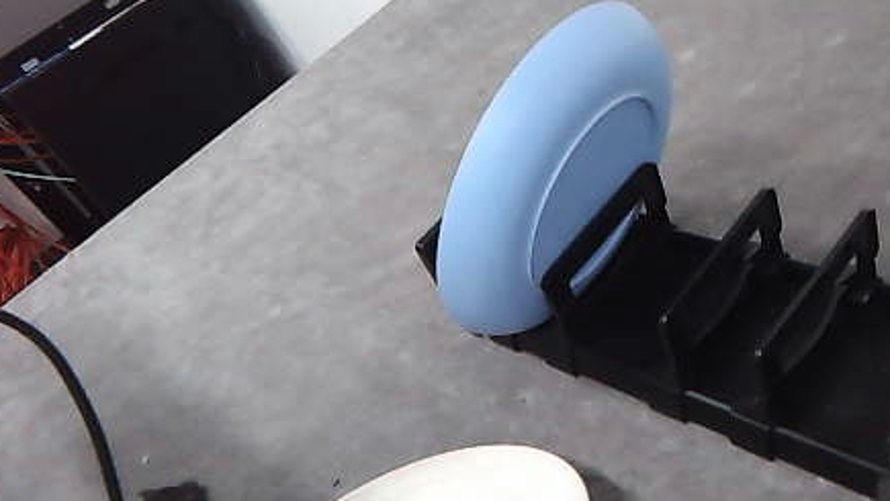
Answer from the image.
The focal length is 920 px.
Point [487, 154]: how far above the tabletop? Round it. ~17 centimetres.
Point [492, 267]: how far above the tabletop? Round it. ~11 centimetres.
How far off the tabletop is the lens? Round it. ~40 centimetres.
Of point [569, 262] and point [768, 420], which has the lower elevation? Point [768, 420].
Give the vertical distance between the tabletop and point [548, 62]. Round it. ~19 centimetres.
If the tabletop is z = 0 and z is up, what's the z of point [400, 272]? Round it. ~0 centimetres.
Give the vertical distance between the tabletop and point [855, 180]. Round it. ~0 centimetres.
